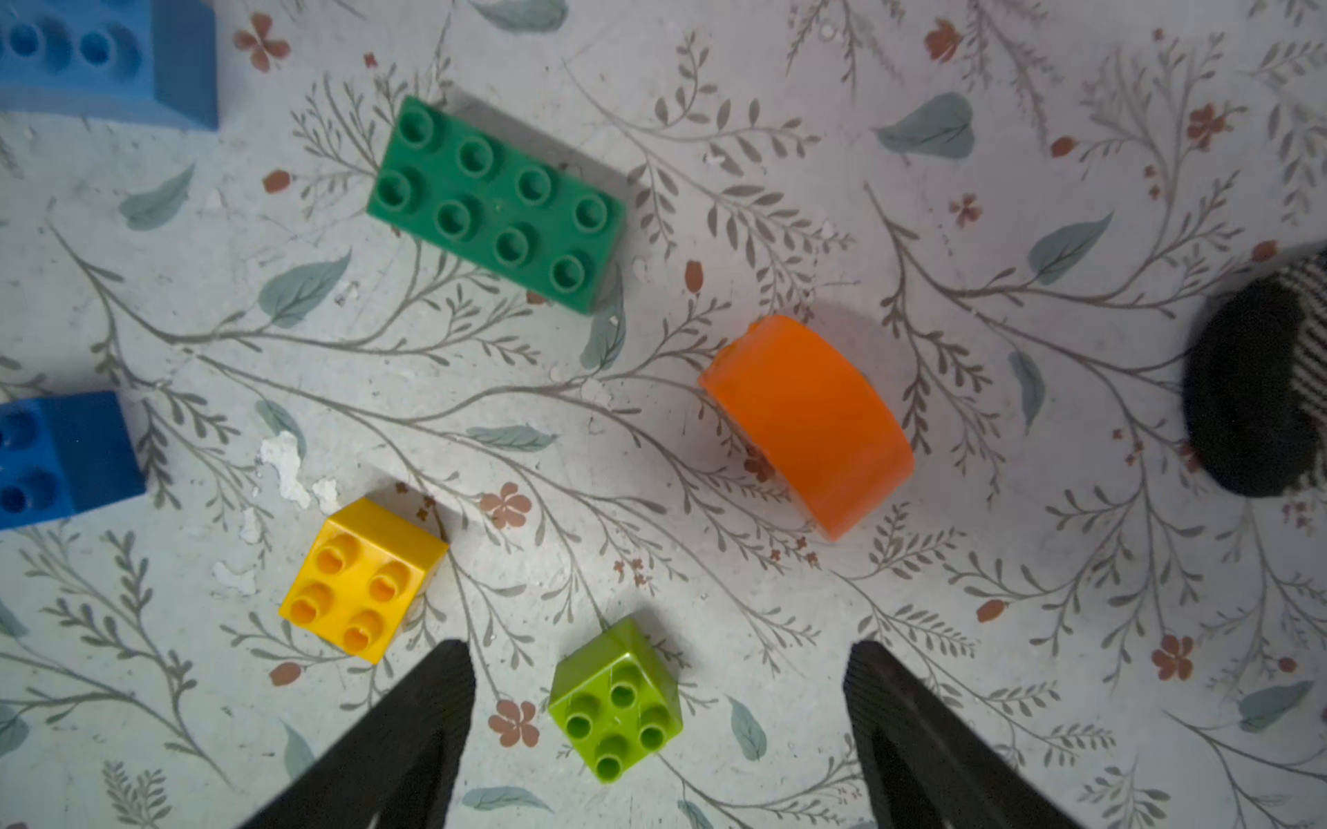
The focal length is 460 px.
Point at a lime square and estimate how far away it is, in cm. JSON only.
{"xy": [616, 696], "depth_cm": 14.4}
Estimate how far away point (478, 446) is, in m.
0.153
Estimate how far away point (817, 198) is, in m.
0.152
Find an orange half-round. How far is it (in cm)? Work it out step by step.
Position in the image: (807, 423)
Edge pixels: (765, 457), (862, 375)
Size in the image = √((862 − 765)² + (457 − 375)²) = 127 px
Physical size ≈ 3.2 cm
Depth = focal length × physical size / size in the image = 460 × 3.2 / 127 = 11.6 cm
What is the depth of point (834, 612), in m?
0.169
